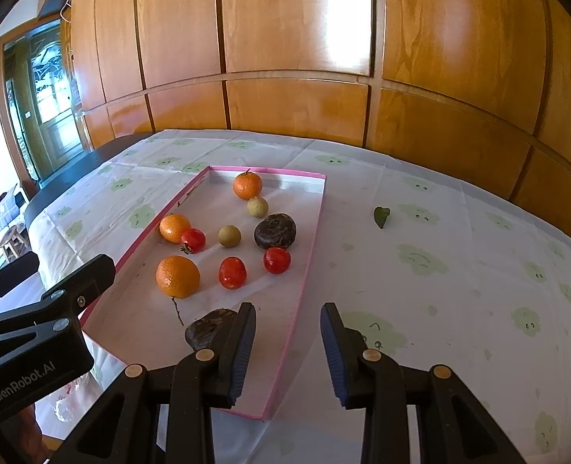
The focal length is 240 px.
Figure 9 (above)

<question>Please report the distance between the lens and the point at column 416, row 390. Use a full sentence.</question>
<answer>The point at column 416, row 390 has a depth from the camera of 5.8 cm.</answer>
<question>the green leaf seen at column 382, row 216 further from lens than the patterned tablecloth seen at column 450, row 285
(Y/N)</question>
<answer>Y</answer>
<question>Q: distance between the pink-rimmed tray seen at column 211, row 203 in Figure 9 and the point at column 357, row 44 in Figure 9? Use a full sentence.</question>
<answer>The Euclidean distance from the pink-rimmed tray seen at column 211, row 203 in Figure 9 to the point at column 357, row 44 in Figure 9 measures 42.8 cm.</answer>
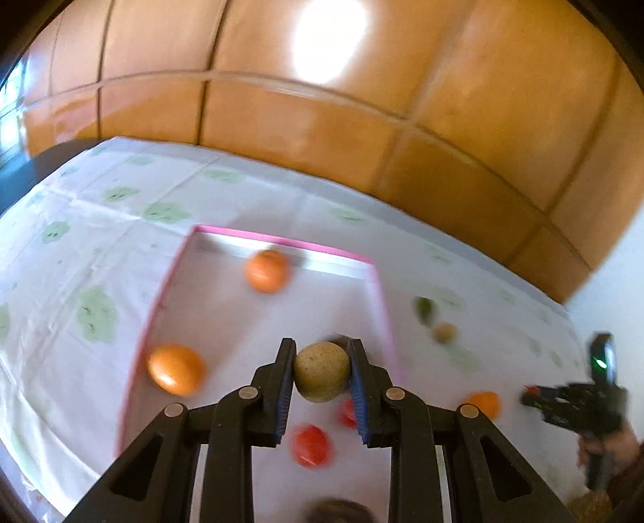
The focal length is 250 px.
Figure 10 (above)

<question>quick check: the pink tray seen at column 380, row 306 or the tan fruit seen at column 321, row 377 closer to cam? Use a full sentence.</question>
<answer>Between the tan fruit seen at column 321, row 377 and the pink tray seen at column 380, row 306, the nearer to the camera turns out to be the tan fruit.</answer>
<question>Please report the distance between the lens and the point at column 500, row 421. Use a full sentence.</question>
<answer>The z-distance from the camera to the point at column 500, row 421 is 20.4 cm.</answer>
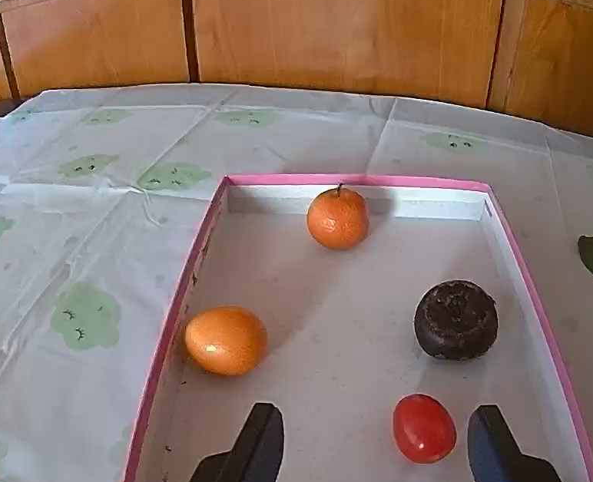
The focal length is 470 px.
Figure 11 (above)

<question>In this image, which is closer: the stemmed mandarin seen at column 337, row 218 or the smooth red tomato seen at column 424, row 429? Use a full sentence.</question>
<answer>Weighing the stemmed mandarin seen at column 337, row 218 against the smooth red tomato seen at column 424, row 429 for camera distance, the nearer is the smooth red tomato.</answer>
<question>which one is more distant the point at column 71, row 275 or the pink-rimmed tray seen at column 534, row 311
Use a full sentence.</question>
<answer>Of the point at column 71, row 275 and the pink-rimmed tray seen at column 534, row 311, the one farther from the camera is the point at column 71, row 275.</answer>
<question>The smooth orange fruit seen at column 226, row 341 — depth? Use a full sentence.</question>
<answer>The camera is separated from the smooth orange fruit seen at column 226, row 341 by 21.4 cm.</answer>
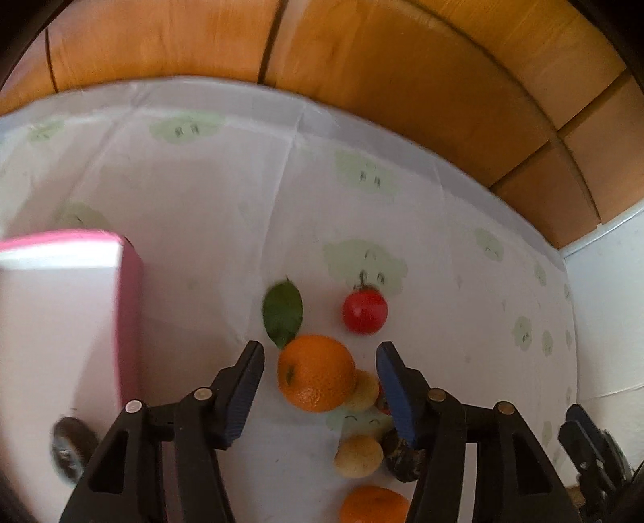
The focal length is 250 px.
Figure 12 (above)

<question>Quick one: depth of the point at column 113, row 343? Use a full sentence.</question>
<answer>The point at column 113, row 343 lies at roughly 7.9 cm from the camera.</answer>
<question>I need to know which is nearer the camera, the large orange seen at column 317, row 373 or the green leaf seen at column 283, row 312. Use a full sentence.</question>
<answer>Comparing how far the large orange seen at column 317, row 373 and the green leaf seen at column 283, row 312 are from the camera, the nearer is the large orange.</answer>
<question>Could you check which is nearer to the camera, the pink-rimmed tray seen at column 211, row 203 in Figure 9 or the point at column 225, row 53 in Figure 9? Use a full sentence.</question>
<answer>Out of the pink-rimmed tray seen at column 211, row 203 in Figure 9 and the point at column 225, row 53 in Figure 9, closest to the camera is the pink-rimmed tray seen at column 211, row 203 in Figure 9.</answer>
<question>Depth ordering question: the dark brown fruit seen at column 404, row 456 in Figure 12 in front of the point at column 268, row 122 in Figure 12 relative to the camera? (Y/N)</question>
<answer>Y</answer>
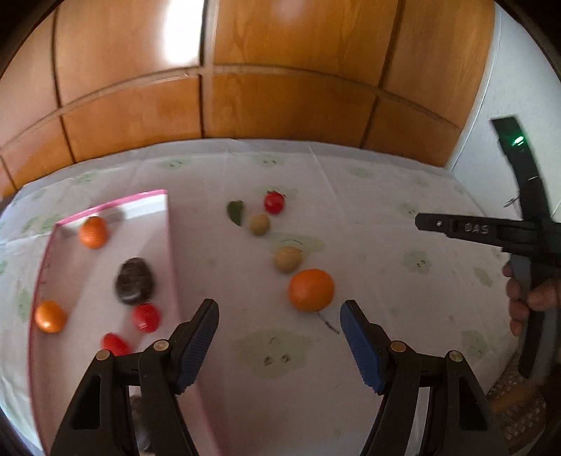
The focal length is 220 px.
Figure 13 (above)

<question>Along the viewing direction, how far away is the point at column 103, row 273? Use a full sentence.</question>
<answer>The point at column 103, row 273 has a depth from the camera of 18.1 cm.</answer>
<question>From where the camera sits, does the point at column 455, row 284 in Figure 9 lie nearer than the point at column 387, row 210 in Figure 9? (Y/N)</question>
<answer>Y</answer>
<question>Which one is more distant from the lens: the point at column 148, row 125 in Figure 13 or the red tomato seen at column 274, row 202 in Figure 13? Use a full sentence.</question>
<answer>Between the point at column 148, row 125 in Figure 13 and the red tomato seen at column 274, row 202 in Figure 13, the object deeper in the scene is the point at column 148, row 125 in Figure 13.</answer>
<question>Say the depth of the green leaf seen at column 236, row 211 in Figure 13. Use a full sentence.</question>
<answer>The depth of the green leaf seen at column 236, row 211 in Figure 13 is 26.2 cm.</answer>
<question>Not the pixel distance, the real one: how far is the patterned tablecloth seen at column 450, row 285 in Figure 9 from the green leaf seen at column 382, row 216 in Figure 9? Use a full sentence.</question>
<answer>The patterned tablecloth seen at column 450, row 285 in Figure 9 and the green leaf seen at column 382, row 216 in Figure 9 sit about 12.7 cm from each other.</answer>
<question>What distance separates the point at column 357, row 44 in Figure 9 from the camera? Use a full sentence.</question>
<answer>Relative to the camera, the point at column 357, row 44 in Figure 9 sits at a depth of 36.7 cm.</answer>
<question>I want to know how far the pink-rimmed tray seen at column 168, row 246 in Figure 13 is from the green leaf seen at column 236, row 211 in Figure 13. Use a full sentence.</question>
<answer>The pink-rimmed tray seen at column 168, row 246 in Figure 13 and the green leaf seen at column 236, row 211 in Figure 13 are 10.1 cm apart.</answer>
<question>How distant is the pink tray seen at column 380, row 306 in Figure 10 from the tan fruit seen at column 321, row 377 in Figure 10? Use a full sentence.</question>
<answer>From the tan fruit seen at column 321, row 377 in Figure 10 to the pink tray seen at column 380, row 306 in Figure 10 it is 13.8 cm.</answer>
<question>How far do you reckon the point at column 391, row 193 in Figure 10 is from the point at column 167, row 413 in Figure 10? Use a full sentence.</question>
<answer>Measured point to point, the point at column 391, row 193 in Figure 10 and the point at column 167, row 413 in Figure 10 are 47.9 cm apart.</answer>
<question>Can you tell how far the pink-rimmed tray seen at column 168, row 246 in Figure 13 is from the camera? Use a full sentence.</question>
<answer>The pink-rimmed tray seen at column 168, row 246 in Figure 13 appears at a camera distance of 18.6 cm.</answer>
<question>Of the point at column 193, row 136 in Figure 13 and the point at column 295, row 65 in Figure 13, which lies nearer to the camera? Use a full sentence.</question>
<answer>From the camera's viewpoint, the closer of the point at column 193, row 136 in Figure 13 and the point at column 295, row 65 in Figure 13 is the point at column 295, row 65 in Figure 13.</answer>
